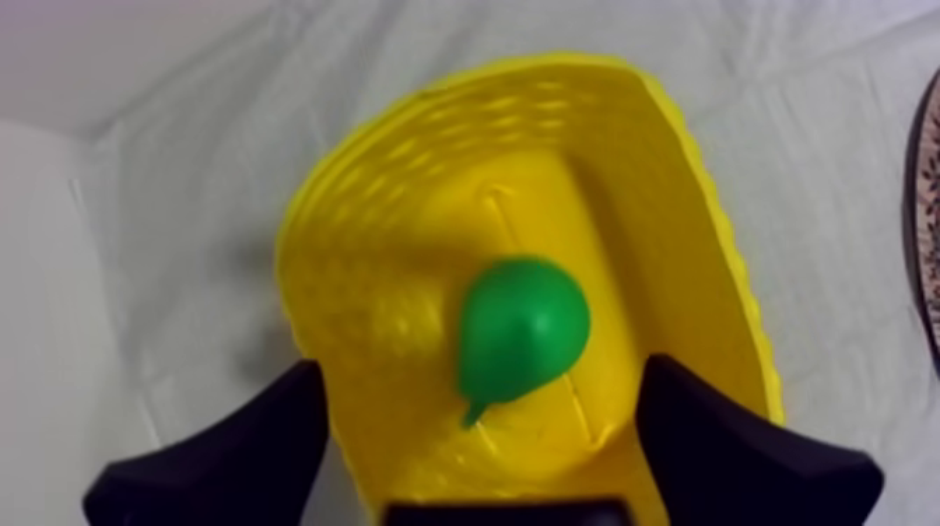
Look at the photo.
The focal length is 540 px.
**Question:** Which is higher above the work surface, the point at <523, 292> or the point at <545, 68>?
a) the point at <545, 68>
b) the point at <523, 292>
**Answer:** a

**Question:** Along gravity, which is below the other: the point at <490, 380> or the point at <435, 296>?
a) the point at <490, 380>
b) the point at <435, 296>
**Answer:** b

